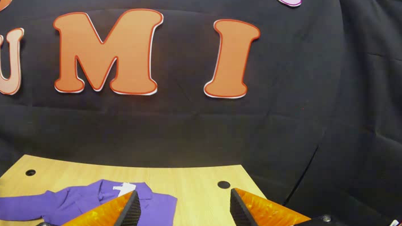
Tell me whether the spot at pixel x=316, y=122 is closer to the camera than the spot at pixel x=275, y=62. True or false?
false
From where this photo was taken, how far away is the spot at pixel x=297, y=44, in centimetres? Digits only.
56.3
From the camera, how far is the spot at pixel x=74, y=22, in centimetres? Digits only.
37.3
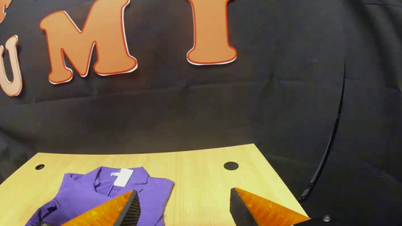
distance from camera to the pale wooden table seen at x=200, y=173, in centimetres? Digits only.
55.6
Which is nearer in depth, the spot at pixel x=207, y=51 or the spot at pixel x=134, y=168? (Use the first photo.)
spot at pixel x=207, y=51
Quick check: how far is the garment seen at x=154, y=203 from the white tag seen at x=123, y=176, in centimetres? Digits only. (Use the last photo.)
18.7
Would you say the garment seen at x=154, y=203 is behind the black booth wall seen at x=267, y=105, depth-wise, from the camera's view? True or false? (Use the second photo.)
false
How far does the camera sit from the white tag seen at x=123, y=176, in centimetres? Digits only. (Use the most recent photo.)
52.2
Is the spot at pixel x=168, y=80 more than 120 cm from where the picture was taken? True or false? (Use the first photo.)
false
